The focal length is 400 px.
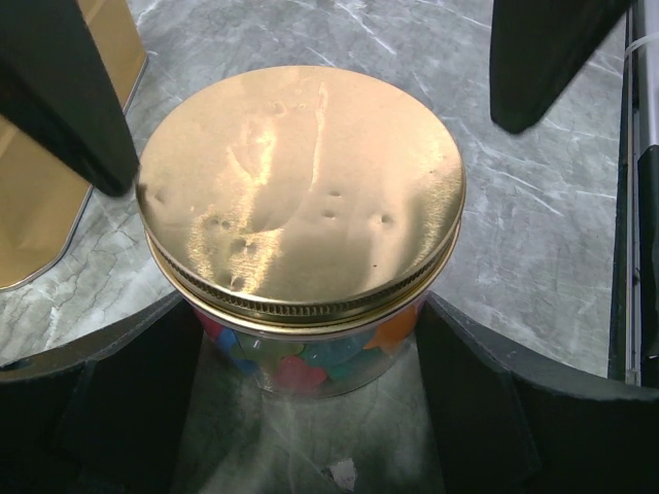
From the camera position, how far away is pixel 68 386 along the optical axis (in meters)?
0.069

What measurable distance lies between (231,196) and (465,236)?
0.117 metres

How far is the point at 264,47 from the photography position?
0.860 ft

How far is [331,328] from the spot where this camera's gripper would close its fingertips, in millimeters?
64

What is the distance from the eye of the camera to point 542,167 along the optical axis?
202 millimetres

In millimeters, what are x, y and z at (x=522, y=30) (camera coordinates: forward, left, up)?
(82, -40, 45)

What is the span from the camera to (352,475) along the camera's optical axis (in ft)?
0.399

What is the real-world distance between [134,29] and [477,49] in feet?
0.704

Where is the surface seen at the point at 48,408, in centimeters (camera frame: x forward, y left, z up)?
(6.4, 4.5, -2.5)

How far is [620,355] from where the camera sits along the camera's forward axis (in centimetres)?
14.7

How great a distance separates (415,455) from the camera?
0.411ft

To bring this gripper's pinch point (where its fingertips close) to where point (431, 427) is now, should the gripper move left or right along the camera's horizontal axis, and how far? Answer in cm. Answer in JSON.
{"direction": "right", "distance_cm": 4.0}

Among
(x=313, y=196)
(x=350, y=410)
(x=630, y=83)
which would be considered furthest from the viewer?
(x=630, y=83)

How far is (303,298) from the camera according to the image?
0.078m

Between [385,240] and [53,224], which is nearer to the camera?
[385,240]

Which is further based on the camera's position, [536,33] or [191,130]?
[191,130]

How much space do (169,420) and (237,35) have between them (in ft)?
0.819

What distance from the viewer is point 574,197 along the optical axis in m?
0.191

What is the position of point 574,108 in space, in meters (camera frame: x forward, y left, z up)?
(0.232, -0.143, 0.082)

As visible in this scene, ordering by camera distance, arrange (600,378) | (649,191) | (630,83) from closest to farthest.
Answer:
(600,378) < (649,191) < (630,83)

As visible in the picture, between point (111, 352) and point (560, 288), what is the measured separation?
0.159m

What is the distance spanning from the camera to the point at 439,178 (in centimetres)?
9.7

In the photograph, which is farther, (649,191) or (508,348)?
(649,191)

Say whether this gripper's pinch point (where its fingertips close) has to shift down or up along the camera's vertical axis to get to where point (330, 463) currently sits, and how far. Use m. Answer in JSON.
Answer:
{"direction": "down", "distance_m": 0.048}

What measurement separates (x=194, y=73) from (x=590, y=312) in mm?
242

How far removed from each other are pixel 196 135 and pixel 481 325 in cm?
9.0

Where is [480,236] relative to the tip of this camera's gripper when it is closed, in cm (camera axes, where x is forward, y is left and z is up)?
(2.7, -7.2, 2.4)
